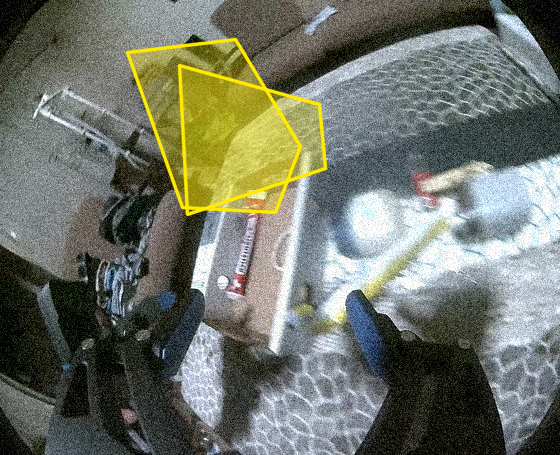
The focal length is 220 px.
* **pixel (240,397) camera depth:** 277 mm
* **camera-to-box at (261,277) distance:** 344 mm
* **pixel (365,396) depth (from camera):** 168 mm
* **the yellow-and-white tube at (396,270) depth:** 176 mm
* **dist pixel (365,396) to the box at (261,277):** 238 mm
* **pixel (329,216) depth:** 292 mm
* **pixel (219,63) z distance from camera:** 1015 mm
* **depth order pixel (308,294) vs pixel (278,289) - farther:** Pixel (278,289)
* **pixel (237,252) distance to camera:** 378 mm
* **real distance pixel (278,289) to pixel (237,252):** 109 mm
